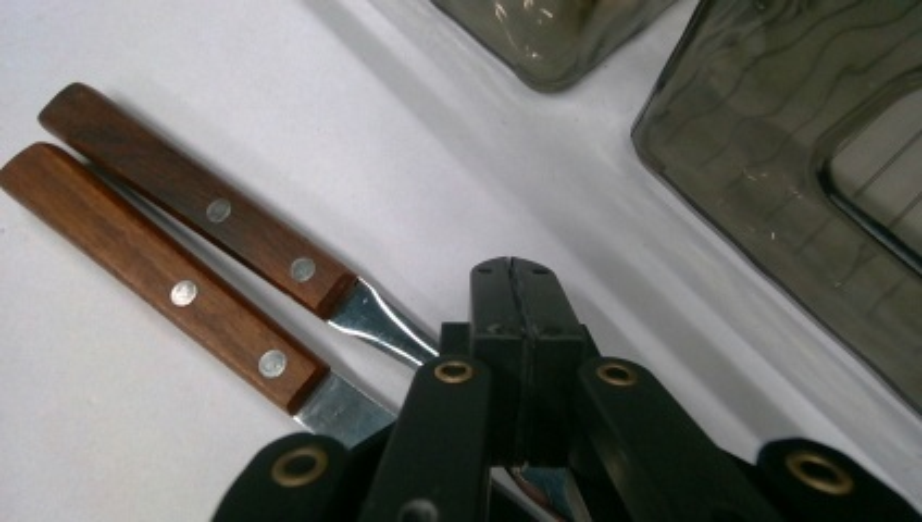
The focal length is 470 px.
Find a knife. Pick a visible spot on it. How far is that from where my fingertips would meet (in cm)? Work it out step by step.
Where the fingertips would meet: pixel (498, 288), depth: about 11.2 cm
Knife: pixel (81, 116), depth: about 11.9 cm
Forward = object depth - fingertip depth = 11.9 - 11.2 = 0.7 cm
Right of the fingertips: about -10.5 cm
Down from the fingertips: about -4.3 cm
Straight-line distance = sqrt(forward^2 + right^2 + down^2) = sqrt(0.7^2 + (-10.5)^2 + (-4.3)^2) = 11.4 cm
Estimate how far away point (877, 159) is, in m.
0.07
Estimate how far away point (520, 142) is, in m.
0.12
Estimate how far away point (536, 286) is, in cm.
8.6
